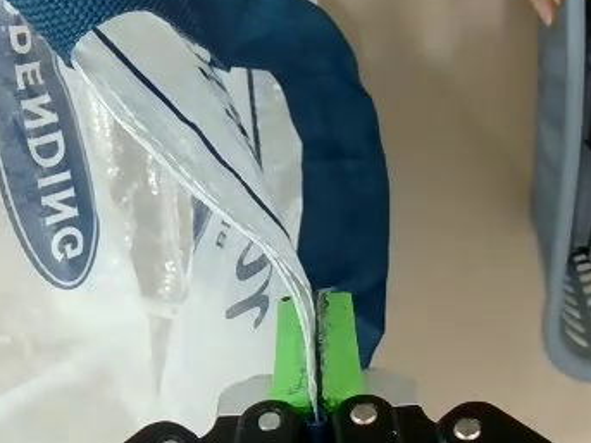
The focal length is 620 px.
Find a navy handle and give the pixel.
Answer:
(242, 9)

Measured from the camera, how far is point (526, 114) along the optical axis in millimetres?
332

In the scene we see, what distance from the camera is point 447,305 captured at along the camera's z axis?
1.208 ft

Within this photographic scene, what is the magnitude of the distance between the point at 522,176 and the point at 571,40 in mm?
138

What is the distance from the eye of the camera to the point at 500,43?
1.056 feet

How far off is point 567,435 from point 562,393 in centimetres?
3.6

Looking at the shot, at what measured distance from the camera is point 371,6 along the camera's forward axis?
1.060 ft

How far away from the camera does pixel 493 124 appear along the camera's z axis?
0.34 metres

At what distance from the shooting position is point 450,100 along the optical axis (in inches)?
13.15

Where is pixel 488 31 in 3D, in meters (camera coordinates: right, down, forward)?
(0.108, -0.102, 0.321)

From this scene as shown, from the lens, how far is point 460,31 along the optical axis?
32.2 cm

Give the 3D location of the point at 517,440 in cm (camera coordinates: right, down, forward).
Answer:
(3.8, 3.7, 9.7)

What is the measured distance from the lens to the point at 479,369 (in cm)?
37.8
